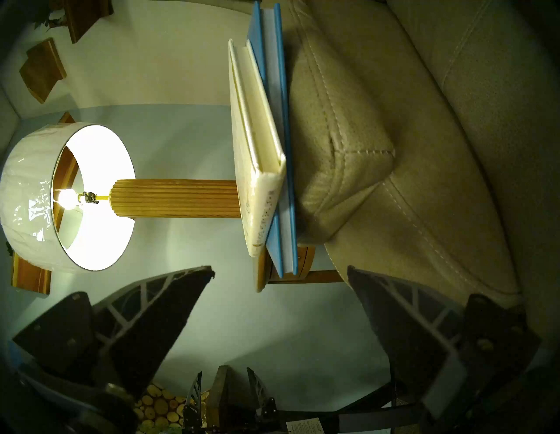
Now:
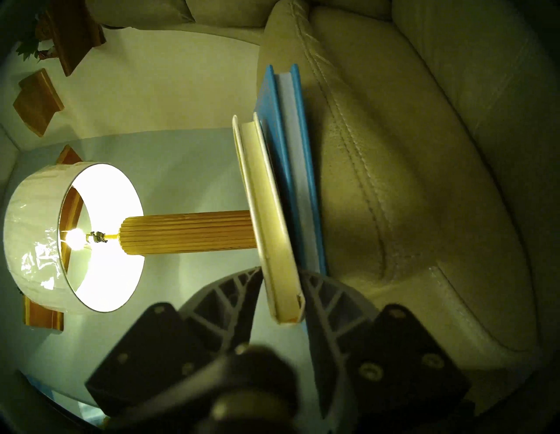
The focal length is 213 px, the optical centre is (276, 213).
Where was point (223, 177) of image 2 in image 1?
[218, 153]
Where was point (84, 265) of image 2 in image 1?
[75, 230]
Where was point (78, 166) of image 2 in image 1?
[76, 125]
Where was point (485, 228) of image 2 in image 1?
[444, 157]
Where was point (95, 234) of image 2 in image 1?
[86, 194]
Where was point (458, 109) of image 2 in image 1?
[430, 68]
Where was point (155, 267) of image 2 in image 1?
[145, 234]
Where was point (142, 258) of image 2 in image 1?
[132, 221]
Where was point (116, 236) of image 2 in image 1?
[108, 197]
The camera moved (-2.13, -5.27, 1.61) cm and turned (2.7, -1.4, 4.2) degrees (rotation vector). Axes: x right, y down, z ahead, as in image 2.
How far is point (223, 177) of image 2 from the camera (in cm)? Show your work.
In image 1: (218, 153)
Lens distortion: small
Corrected for the turn = (218, 153) rotated by (-2.7, 1.4, -4.2) degrees = (220, 168)
Shift in y = 168 - 177 = -9 px, too small to triangulate
Depth ≈ 114.6 cm
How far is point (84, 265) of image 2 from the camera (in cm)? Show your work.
In image 1: (75, 230)
Lens distortion: too large to triangulate
Depth ≈ 87.4 cm
